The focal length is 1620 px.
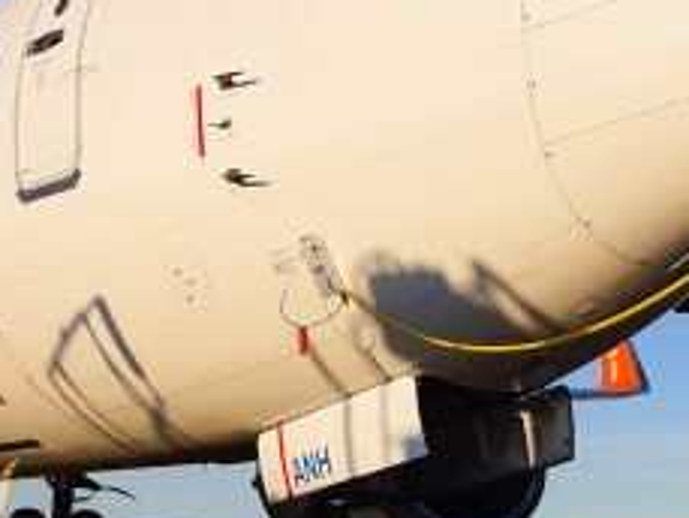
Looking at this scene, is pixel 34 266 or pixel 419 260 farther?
pixel 34 266

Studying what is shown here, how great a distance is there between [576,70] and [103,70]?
9.25 feet

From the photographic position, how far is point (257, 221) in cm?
712

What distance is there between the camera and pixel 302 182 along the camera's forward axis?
690cm

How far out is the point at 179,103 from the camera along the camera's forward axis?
748 cm

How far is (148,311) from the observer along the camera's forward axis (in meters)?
7.78

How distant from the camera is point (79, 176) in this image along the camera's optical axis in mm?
7980

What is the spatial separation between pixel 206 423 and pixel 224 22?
205 centimetres

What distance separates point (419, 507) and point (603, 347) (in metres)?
2.69

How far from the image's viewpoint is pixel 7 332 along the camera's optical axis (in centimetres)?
886

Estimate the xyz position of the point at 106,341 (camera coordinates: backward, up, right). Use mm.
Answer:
(-8141, -420, -1204)

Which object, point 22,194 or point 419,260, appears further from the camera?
point 22,194

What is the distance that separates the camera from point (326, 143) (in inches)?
268

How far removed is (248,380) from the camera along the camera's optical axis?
760cm

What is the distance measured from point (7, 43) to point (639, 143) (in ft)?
14.4

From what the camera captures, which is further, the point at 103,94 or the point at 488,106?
the point at 103,94

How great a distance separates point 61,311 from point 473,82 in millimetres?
2937

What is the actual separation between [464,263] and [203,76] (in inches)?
64.3

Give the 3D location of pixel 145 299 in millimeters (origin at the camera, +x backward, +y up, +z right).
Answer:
(-7753, -196, -957)

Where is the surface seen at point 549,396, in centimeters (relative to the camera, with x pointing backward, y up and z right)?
(-784, -65, 96)

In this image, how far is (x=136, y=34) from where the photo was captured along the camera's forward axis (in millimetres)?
7918
